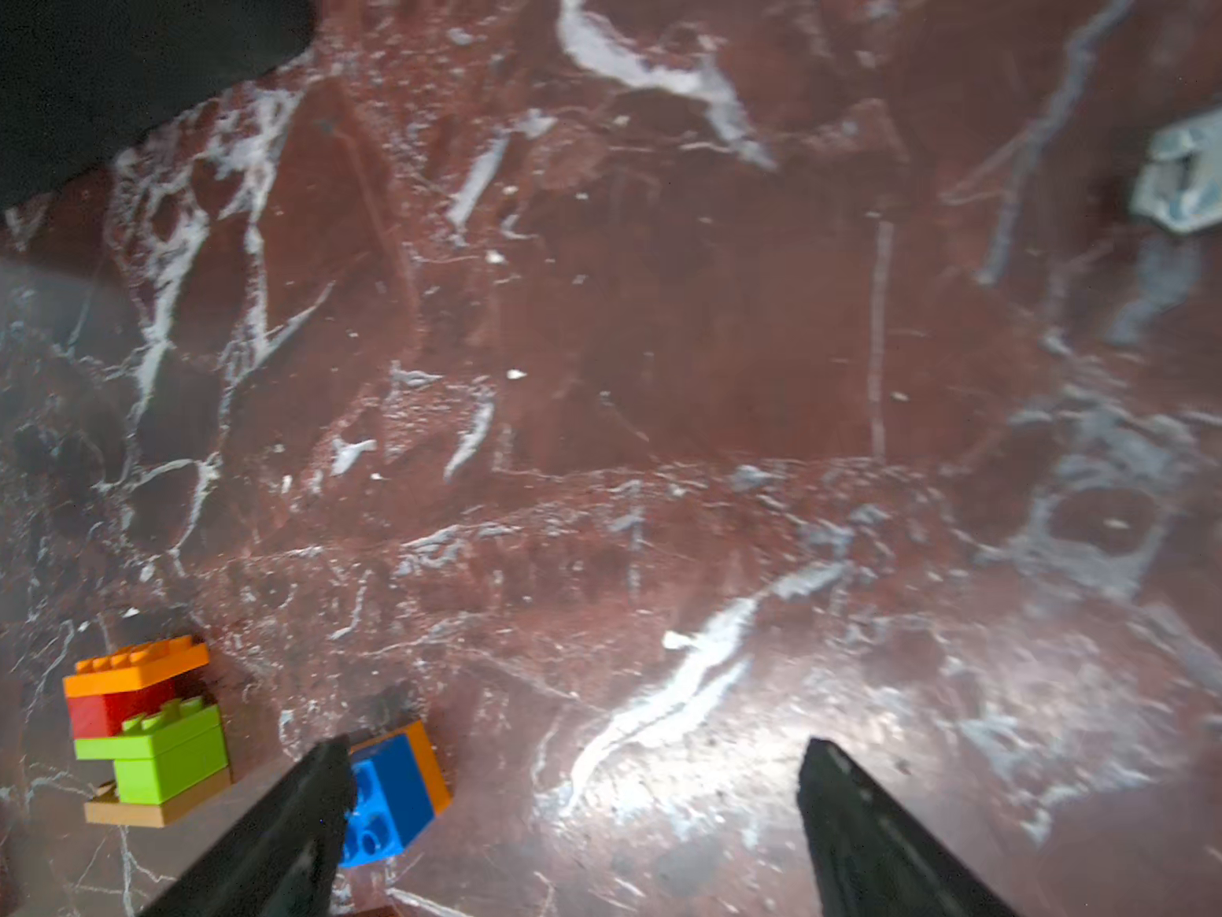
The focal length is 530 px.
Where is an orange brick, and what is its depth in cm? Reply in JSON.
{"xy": [135, 667], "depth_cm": 24.2}
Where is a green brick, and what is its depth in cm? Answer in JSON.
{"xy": [151, 736], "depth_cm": 23.8}
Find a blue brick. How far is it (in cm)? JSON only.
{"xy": [392, 815], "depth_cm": 18.7}
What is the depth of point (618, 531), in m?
0.179
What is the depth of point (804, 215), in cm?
15.2
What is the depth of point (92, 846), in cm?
32.0
